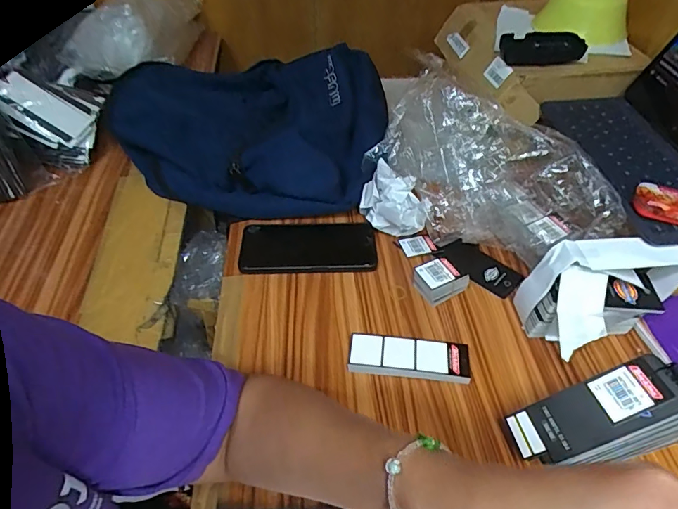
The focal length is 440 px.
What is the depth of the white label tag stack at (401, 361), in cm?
44.7
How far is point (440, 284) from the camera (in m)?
0.491
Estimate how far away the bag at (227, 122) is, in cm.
67.3
